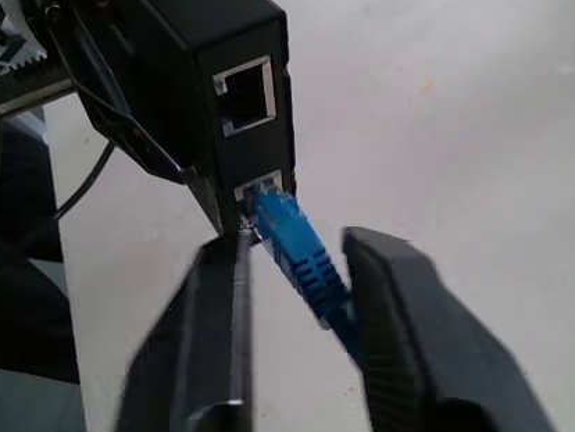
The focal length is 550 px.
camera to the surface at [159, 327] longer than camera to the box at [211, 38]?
no
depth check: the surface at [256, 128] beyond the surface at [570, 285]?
no
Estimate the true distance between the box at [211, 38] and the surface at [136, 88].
3.3 cm
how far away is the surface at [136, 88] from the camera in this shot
12.2 cm
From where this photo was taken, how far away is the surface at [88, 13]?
13.6 cm
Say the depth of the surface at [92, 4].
13.7 cm
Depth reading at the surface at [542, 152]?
24.3 cm
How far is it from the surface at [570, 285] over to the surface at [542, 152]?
6.3 cm
